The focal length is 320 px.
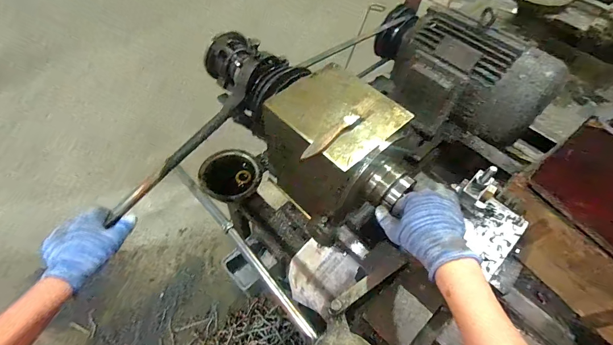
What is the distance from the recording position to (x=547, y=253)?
607mm

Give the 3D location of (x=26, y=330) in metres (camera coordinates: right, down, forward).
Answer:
(-0.304, 0.171, 0.352)

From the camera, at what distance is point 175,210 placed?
153.3cm

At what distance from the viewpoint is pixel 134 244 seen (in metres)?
1.42

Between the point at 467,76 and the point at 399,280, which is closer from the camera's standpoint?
the point at 399,280

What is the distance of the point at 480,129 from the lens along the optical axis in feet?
2.16

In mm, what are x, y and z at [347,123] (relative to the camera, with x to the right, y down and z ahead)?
(58, -70, 466)

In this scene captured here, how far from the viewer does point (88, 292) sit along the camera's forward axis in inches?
49.96

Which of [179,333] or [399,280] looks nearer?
[399,280]

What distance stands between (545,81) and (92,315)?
62.40 inches

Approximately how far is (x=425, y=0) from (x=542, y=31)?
1.692 feet

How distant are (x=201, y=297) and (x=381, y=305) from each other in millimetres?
1038

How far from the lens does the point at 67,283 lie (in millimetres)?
385

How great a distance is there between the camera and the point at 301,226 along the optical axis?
0.69m

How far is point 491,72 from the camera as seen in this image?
0.62 metres

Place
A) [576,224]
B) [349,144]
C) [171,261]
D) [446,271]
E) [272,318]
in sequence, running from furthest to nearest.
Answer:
[171,261], [272,318], [576,224], [349,144], [446,271]

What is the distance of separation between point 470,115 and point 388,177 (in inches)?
12.22

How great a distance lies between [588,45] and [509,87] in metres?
0.66

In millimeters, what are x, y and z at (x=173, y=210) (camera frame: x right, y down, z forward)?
(-630, 181, 1532)

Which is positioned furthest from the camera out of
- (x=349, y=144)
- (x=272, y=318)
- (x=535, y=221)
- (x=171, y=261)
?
(x=171, y=261)

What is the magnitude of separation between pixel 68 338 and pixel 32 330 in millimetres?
1094

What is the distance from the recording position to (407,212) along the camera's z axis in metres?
0.41

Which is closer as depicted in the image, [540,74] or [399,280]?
[399,280]
